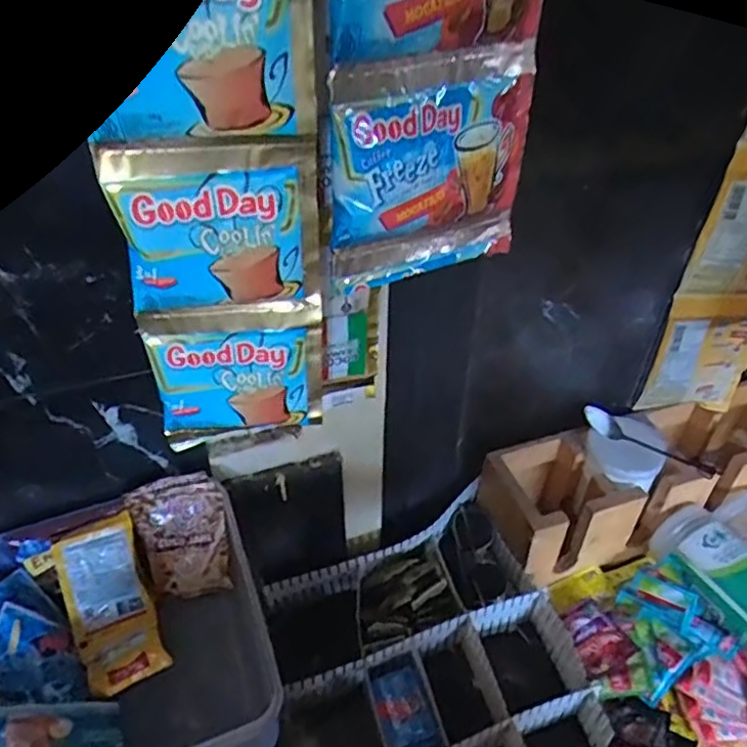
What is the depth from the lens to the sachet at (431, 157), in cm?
31.9
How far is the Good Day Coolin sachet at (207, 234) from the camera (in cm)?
28.0
